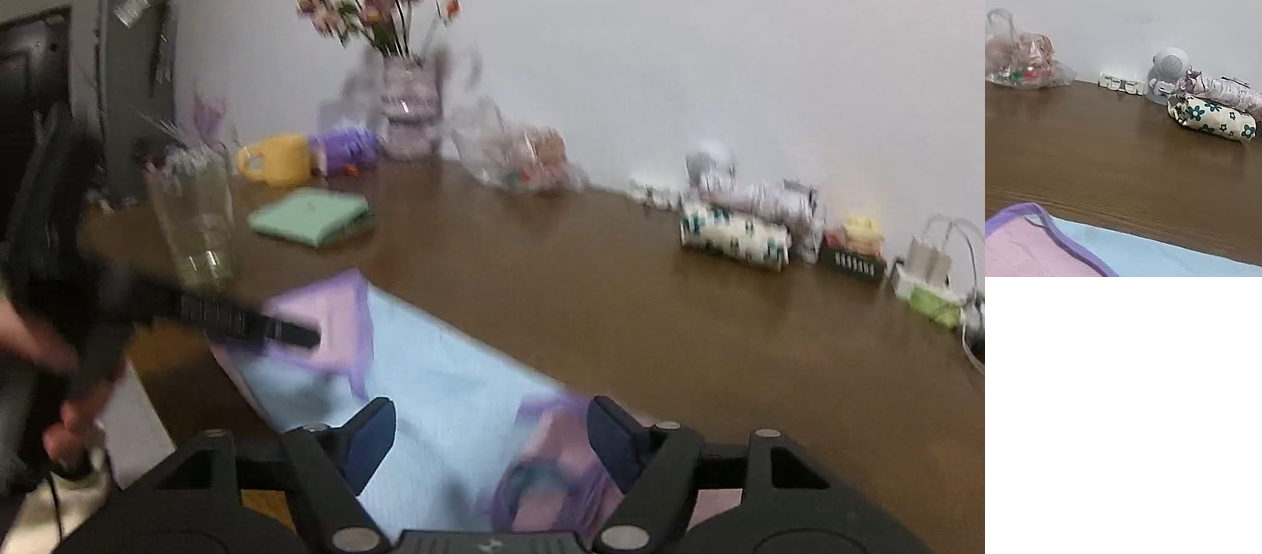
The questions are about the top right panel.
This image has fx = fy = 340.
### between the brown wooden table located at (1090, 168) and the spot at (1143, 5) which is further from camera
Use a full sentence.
Ranking the brown wooden table located at (1090, 168) and the spot at (1143, 5) by depth, the farther comes out as the spot at (1143, 5).

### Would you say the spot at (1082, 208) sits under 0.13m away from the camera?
Nope.

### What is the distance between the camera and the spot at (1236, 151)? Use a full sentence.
Looking through the camera, the spot at (1236, 151) is about 57.6cm away.

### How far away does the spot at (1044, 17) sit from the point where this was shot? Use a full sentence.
The camera sees the spot at (1044, 17) at a depth of 76.5cm.

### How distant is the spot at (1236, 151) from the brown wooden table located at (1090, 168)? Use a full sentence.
From the brown wooden table located at (1090, 168) to the spot at (1236, 151) it is 31.1cm.

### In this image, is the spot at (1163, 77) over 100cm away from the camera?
Nope.

